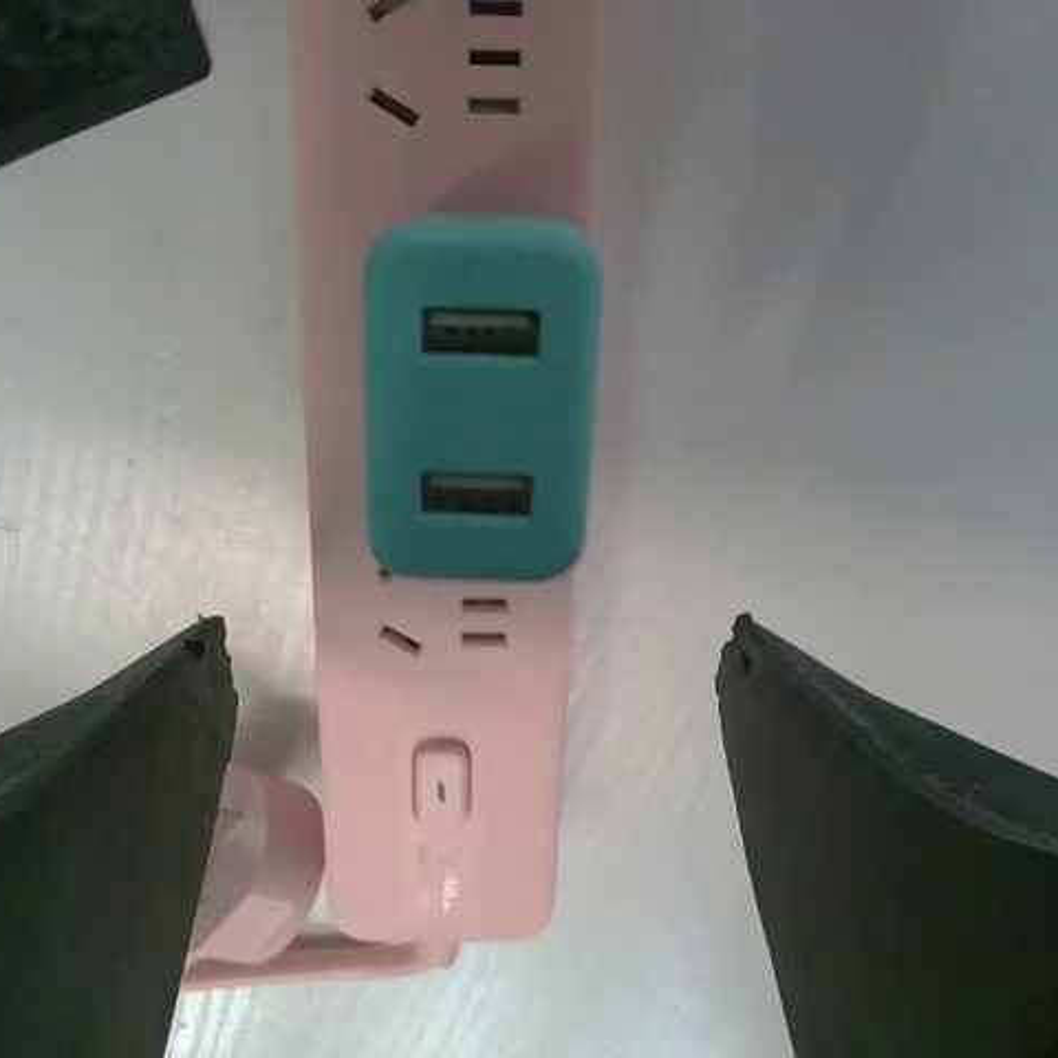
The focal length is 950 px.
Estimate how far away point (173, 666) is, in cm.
12.0
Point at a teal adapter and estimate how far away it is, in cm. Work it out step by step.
Pixel: (483, 285)
Endpoints: (477, 577), (485, 216)
Size in pixels = √((485 - 477)² + (577 - 216)²) = 361 px
Actual size ≈ 4.0 cm
Depth = focal length · actual size / size in pixels = 950 · 4.0 / 361 = 10.5 cm
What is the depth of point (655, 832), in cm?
21.1
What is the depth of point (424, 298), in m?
0.10
